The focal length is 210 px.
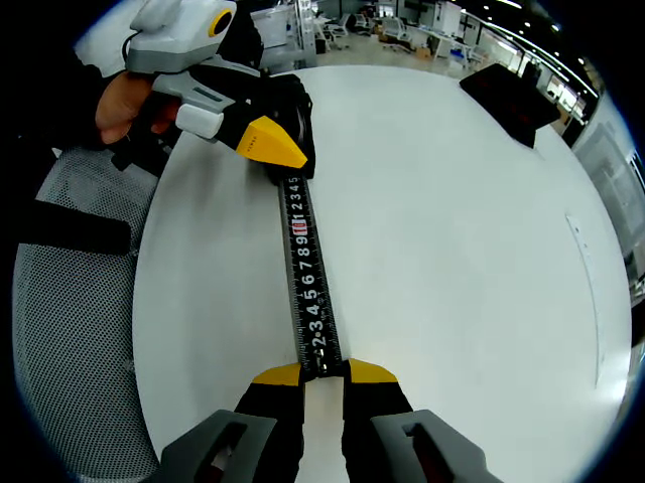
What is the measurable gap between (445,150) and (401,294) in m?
0.167

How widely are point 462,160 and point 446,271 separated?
133 mm

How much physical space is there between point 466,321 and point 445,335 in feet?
0.066

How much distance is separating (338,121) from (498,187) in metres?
0.193

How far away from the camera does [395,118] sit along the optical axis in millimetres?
206

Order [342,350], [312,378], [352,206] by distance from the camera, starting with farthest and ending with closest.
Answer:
[352,206], [342,350], [312,378]

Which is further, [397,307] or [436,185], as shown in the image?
[436,185]

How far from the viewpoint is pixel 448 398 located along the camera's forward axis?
106mm

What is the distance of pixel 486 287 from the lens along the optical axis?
0.132 meters

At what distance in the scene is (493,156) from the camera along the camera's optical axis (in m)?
0.182

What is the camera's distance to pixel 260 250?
0.510 feet

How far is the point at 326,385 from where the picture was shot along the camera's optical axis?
0.390 feet

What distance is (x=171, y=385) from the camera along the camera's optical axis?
11.8cm

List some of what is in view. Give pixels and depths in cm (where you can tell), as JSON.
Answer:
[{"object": "blade", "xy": [304, 273], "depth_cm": 12.6}, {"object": "mesh chair", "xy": [71, 333]}, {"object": "case", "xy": [287, 121], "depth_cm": 14.5}]

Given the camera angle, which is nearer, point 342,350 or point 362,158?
point 342,350

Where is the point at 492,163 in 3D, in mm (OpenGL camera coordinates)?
(198, 109, -178)

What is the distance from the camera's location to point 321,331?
112 millimetres

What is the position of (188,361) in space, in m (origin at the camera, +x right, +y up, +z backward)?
(-0.106, -0.083, -0.127)
